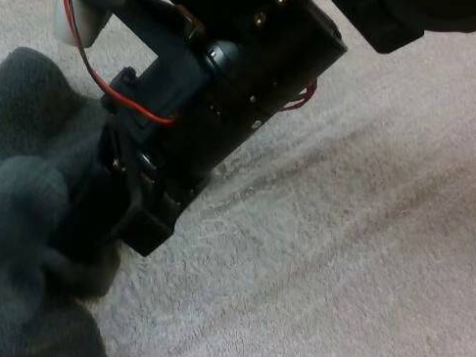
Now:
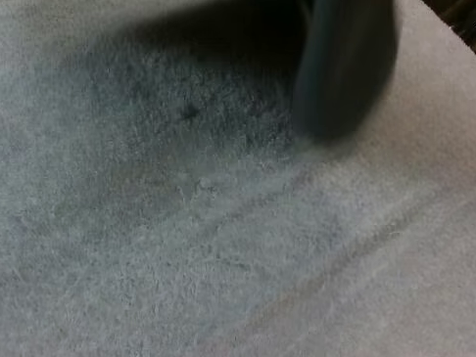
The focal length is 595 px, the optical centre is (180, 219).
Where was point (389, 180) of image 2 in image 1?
[402, 159]
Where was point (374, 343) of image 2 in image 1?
[382, 316]
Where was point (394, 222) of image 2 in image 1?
[406, 201]
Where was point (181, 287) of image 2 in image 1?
[194, 256]
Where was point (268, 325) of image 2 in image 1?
[277, 295]
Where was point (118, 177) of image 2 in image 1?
hidden
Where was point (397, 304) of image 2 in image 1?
[406, 280]
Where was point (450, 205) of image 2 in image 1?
[463, 186]
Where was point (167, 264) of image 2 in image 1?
[181, 234]
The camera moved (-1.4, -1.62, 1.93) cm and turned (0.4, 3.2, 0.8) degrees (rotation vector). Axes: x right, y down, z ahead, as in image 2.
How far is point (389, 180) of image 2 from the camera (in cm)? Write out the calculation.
In image 1: (402, 159)
Lens distortion: small
With the camera's turn undone = (402, 159) rotated by (-0.4, -3.2, -0.8) degrees = (364, 161)
Shift in x = 364 − 389 = -25 px
Pixels from centre = 364 − 180 = 184 px
Depth = (focal length × move right − pixels from centre × move ahead) ÷ shift = (595 × (-1.4) − 184 × 1.93) ÷ (-25) = (-833 − 355.12) ÷ (-25) = -1188.12 ÷ (-25) = 47.5 cm
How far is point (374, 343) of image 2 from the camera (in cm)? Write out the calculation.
In image 1: (382, 316)
Lens distortion: small
With the camera's turn undone = (382, 316) rotated by (-0.4, -3.2, -0.8) degrees = (347, 316)
Shift in x = 347 − 374 = -27 px
Pixels from centre = 347 − 180 = 167 px
Depth = (focal length × move right − pixels from centre × move ahead) ÷ shift = (595 × (-1.4) − 167 × 1.93) ÷ (-27) = (-833 − 322.31) ÷ (-27) = -1155.31 ÷ (-27) = 42.8 cm
